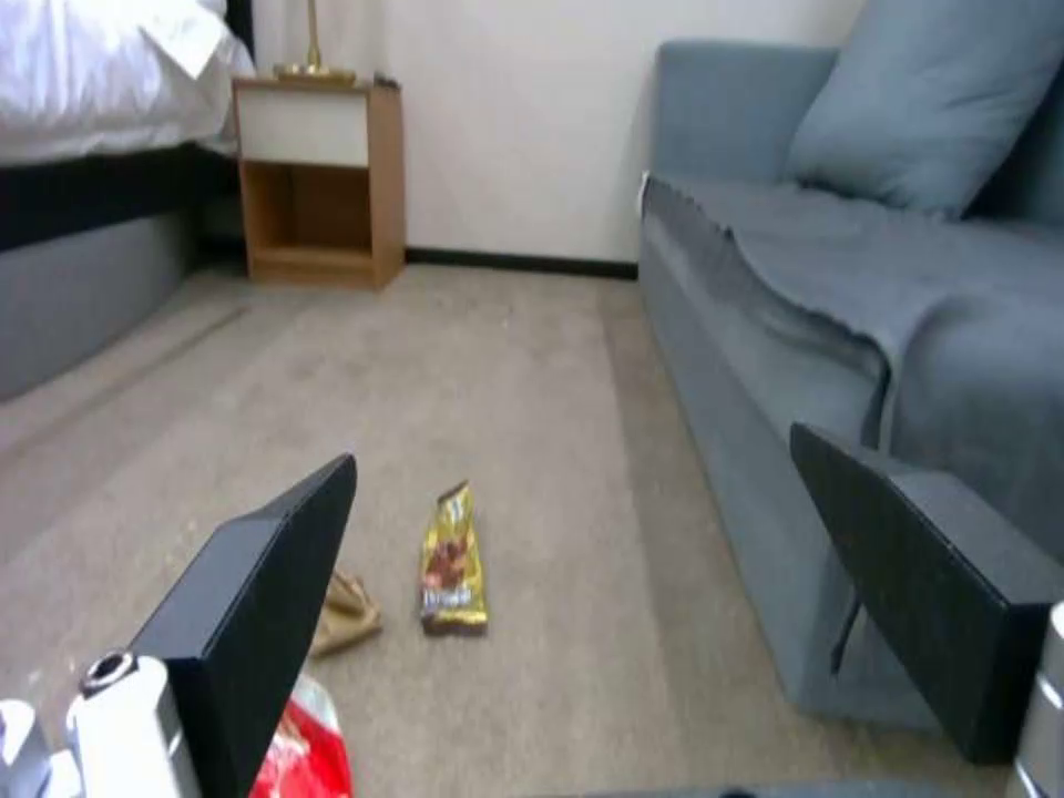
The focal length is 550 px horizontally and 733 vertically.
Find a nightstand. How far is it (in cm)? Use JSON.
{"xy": [321, 183], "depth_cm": 183.7}
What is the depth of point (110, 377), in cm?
107.4
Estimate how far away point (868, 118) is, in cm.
117.6
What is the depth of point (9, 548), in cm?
66.5
